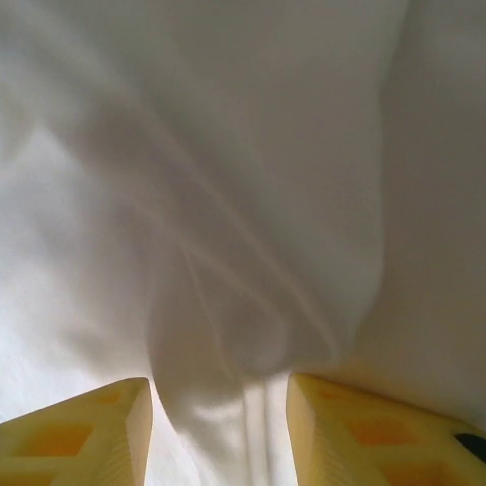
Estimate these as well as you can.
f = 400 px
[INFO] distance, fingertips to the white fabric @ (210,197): 0.046m.
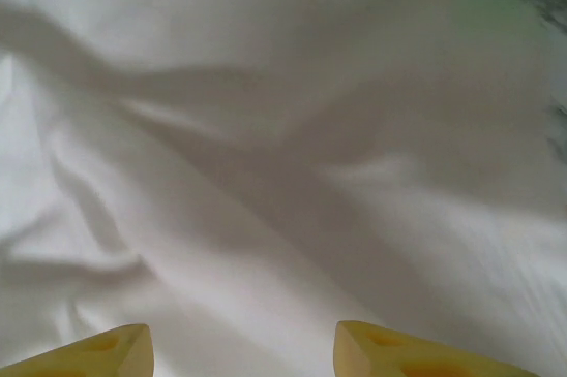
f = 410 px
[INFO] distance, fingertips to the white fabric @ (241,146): 0.072m.
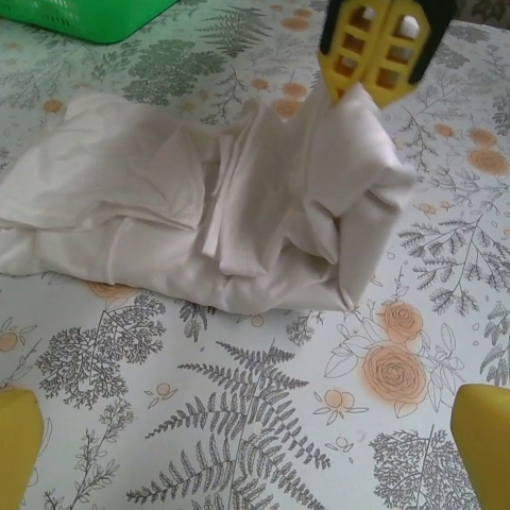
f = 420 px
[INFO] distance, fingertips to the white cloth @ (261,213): 0.191m.
